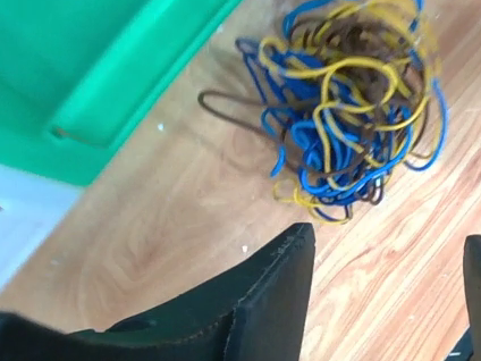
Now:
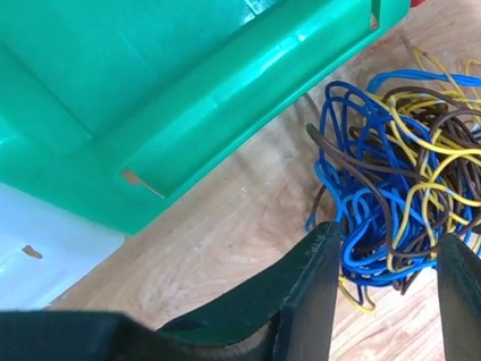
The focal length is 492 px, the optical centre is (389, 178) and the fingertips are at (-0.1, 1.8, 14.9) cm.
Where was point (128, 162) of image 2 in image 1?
[55, 120]
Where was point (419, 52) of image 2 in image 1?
out of view
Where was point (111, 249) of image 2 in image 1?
[72, 199]
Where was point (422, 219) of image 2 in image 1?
[340, 138]
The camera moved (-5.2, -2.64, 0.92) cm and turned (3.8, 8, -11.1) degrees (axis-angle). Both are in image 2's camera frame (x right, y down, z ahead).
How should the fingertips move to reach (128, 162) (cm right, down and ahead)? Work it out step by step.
Match in image 1: (55, 120)
Lens distortion: small
Without the rotation = (55, 120) rotated by (-3.8, -8, 11.1) degrees = (-35, 72)
Disparity in x = -35 − 128 = -163 px
Pixels from centre = -35 − 389 = -424 px
Depth = (focal length × move right − pixels from centre × move ahead) / disparity = (492 × (-5.2) − (-424) × 0.92) / (-163) = (-2558.4 − (-390.08)) / (-163) = -2168.32 / (-163) = 13.3 cm
Right of the camera = (x − centre x) × depth / focal length = (128 − 389) × 13.3 / 492 = -7.1 cm
Down from the camera = (y − centre y) × depth / focal length = (162 − 178) × 13.3 / 492 = -0.4 cm
Offset = (right, down, depth) − fingertips = (-7.1, -0.4, 13.3) − (-0.1, 1.8, 14.9) = (-7.0, -2.2, -1.6) cm
If I closed now, would that point be between the fingertips? no
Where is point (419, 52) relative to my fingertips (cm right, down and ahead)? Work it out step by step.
Match in image 1: out of view, so can't triangulate
Depth ≈ 21.9 cm
Right of the camera = (x − centre x) × depth / focal length = (419 − 389) × 21.9 / 492 = 1.3 cm
Down from the camera = (y − centre y) × depth / focal length = (52 − 178) × 21.9 / 492 = -5.6 cm
Offset = (right, down, depth) − fingertips = (1.3, -5.6, 21.9) − (-0.1, 1.8, 14.9) = (1.4, -7.4, 7.0) cm
If I closed now, would that point be between the fingertips? no
